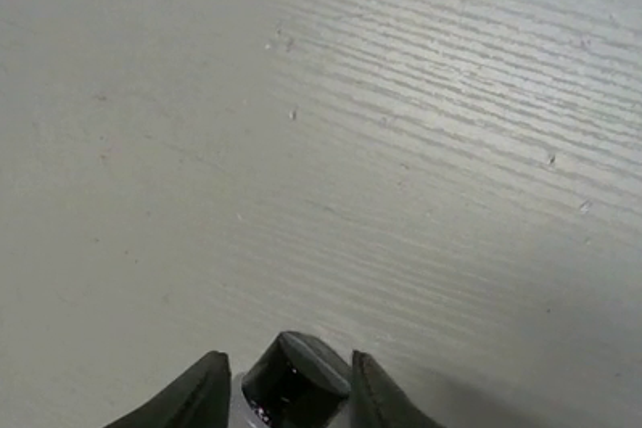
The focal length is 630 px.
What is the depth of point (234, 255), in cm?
22.0
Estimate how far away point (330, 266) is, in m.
0.208
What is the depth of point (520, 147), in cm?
18.3
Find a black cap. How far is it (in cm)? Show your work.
Pixel: (295, 388)
Endpoints: (263, 356), (333, 414)
Size in pixels = sqrt((333 - 263)**2 + (414 - 356)**2) = 91 px
Physical size ~ 2.7 cm
Distance from the camera = focal length * physical size / size in pixels = 630 * 2.7 / 91 = 18.7 cm
